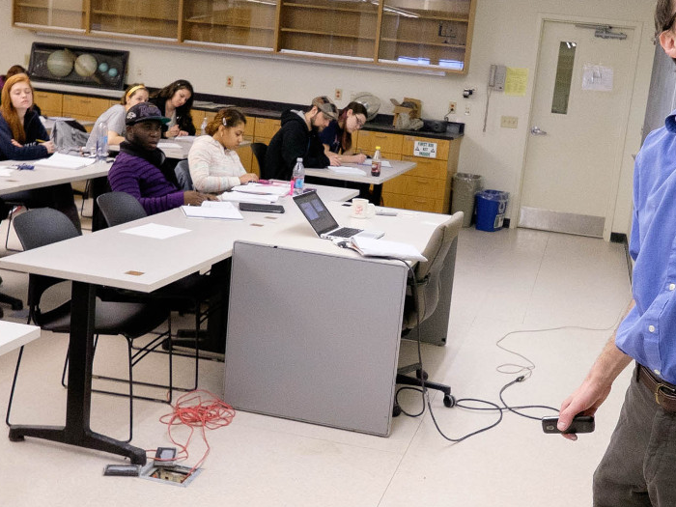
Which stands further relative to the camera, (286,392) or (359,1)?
(359,1)

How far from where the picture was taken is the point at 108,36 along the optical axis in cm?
978

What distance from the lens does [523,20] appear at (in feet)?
29.5

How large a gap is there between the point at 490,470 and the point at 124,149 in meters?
2.90

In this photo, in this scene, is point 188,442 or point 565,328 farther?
point 565,328

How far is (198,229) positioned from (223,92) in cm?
586

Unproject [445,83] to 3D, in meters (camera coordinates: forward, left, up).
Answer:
(9.29, -1.16, 1.83)

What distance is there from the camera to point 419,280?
4.03 m

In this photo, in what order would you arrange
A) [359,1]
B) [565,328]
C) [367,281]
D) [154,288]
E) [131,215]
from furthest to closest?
[359,1], [565,328], [131,215], [367,281], [154,288]

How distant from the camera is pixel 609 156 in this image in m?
9.20

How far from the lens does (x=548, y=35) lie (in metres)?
9.08

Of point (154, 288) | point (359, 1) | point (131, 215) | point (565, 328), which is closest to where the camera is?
point (154, 288)

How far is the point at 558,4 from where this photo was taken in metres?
8.91

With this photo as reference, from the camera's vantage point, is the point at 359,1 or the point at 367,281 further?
the point at 359,1

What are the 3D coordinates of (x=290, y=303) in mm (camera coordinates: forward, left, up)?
(3871, 207, -216)

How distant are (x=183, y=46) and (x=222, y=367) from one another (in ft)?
19.6

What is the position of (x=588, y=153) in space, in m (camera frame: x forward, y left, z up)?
(9.25, -2.69, 1.08)

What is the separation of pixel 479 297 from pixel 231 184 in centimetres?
204

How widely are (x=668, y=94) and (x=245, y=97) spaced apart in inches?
198

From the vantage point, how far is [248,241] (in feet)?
12.8

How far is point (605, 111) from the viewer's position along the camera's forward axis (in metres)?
9.13

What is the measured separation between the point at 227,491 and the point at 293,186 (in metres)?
2.70

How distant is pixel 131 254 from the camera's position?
3603 mm
